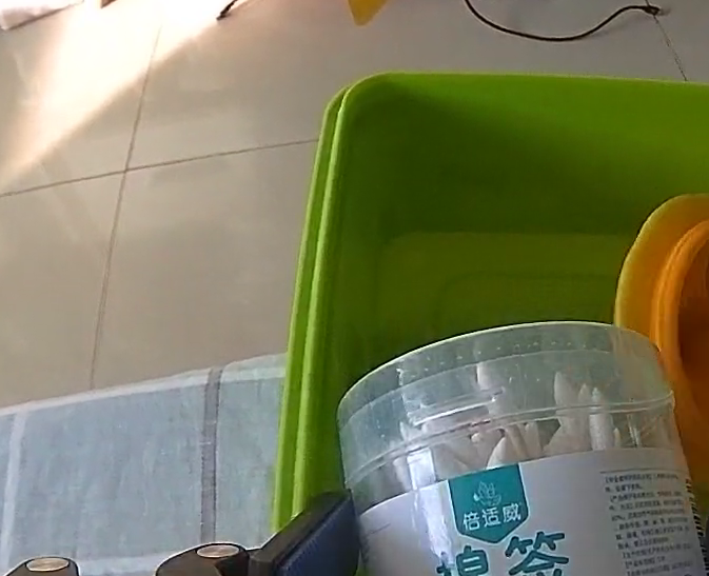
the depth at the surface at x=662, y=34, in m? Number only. 0.830
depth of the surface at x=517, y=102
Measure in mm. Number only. 221
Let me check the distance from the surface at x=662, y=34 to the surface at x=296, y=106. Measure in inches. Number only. 16.7
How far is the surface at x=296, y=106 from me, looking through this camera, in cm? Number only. 82.7
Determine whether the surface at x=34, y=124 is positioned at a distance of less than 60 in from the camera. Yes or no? Yes.
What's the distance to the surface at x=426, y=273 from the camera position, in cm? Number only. 25.6
